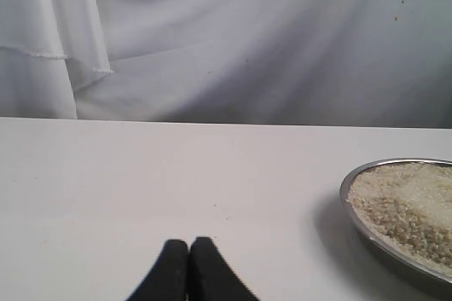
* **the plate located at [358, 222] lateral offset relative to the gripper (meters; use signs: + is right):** 0.152
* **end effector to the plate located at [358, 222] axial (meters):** 0.235
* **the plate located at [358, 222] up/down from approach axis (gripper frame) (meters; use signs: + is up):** -0.101
